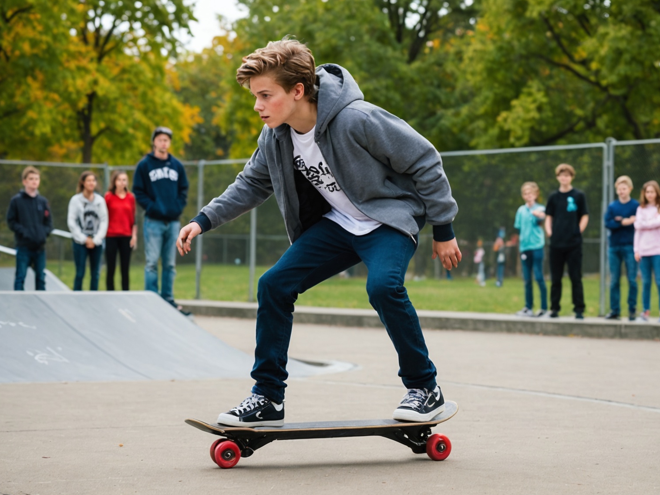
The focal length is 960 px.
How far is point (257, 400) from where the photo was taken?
422 centimetres

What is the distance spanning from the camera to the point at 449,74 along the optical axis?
112 feet

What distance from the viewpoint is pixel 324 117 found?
420 centimetres

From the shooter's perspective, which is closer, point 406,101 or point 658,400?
point 658,400

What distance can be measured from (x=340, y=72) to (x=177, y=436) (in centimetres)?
202

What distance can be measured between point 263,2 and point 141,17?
10324mm

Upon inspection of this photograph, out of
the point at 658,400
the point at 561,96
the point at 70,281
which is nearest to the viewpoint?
the point at 658,400

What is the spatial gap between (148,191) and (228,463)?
7292mm

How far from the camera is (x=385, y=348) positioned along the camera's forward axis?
1028 centimetres

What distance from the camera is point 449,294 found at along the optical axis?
644 inches

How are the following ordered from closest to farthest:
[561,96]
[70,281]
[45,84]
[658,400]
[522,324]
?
[658,400] → [522,324] → [70,281] → [45,84] → [561,96]

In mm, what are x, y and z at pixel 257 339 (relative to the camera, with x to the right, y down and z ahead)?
(-327, 415, 4345)

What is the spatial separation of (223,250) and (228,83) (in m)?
17.3

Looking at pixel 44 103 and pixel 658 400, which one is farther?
pixel 44 103

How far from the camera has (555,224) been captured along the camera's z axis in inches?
479

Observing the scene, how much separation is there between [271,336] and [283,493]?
83 centimetres

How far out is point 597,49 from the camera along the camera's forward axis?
2497 cm

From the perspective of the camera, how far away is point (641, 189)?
12.4 metres

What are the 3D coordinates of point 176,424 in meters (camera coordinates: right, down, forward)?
(-0.85, 0.97, 5.32)

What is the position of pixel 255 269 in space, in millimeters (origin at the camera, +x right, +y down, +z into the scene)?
(-1237, 371, 16048)

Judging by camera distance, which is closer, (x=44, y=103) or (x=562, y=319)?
(x=562, y=319)

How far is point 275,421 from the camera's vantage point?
4.24 metres

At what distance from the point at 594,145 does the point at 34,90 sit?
1612 centimetres
